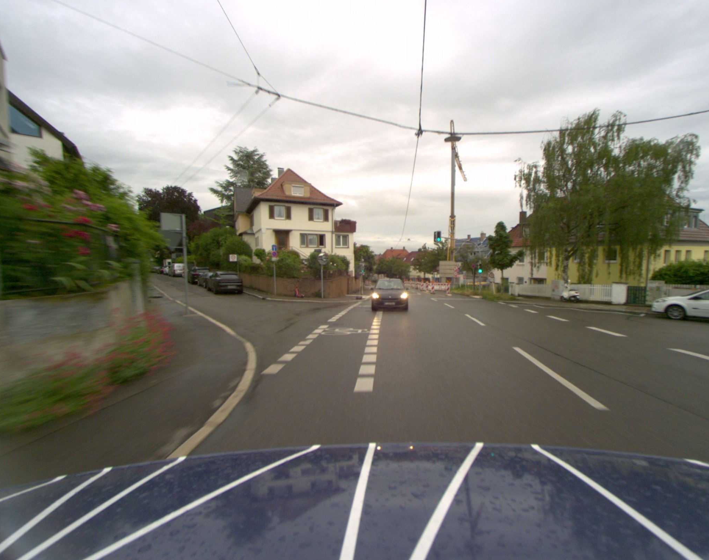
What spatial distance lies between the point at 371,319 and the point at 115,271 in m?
7.30

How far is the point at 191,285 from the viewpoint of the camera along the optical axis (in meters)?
31.0

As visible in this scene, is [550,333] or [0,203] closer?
[0,203]

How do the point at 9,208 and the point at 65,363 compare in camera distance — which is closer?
the point at 9,208

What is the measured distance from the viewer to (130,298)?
740cm

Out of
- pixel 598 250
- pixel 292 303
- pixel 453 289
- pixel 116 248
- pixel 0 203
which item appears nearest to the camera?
pixel 0 203

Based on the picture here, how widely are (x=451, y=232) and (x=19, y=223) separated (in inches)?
1824

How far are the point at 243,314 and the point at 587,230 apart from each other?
2234 centimetres

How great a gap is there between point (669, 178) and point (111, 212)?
2546cm

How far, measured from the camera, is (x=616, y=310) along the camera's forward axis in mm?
15494

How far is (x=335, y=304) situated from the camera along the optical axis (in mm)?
19125

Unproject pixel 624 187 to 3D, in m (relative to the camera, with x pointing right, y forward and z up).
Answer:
(18.44, 20.54, 6.25)

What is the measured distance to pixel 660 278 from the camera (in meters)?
15.8

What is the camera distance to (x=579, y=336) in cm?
797

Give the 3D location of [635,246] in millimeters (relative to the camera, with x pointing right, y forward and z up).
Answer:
(19528, 20841, 2299)

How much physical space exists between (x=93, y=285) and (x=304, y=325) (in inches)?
241

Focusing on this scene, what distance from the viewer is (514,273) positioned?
37761 mm

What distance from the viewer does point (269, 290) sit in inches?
935

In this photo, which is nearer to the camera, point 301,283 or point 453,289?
point 301,283

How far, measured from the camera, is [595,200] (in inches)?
705

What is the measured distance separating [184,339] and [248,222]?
3479 centimetres

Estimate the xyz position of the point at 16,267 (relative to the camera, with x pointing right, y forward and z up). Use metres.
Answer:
(-4.16, 4.19, 0.16)

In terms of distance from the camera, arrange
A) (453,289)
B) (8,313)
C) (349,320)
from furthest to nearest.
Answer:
(453,289), (349,320), (8,313)
